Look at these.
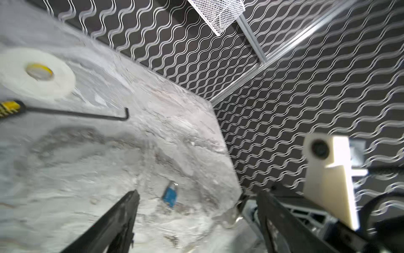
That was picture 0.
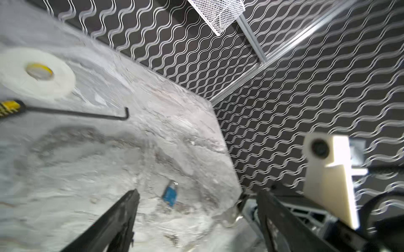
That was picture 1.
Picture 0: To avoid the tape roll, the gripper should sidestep right.
